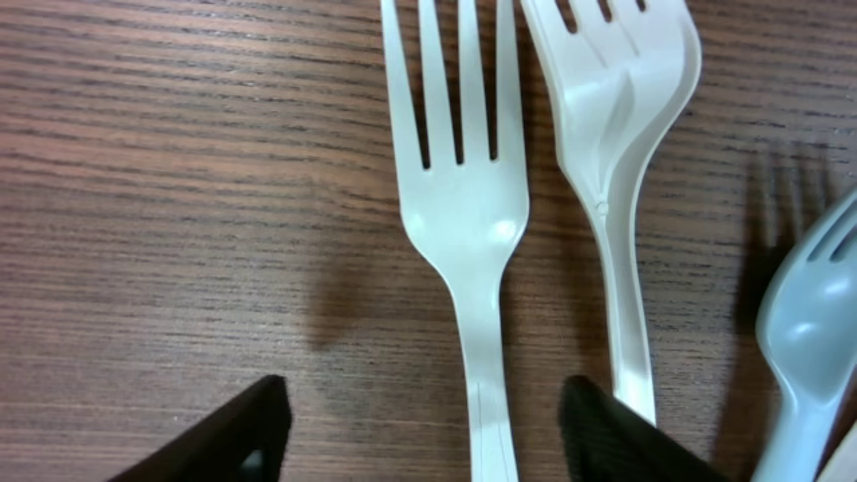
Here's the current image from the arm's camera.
tool tip to the fork at pixel (462, 200), in tool frame
A rough figure will do.
=> 1 cm right, 4 cm up, 2 cm forward
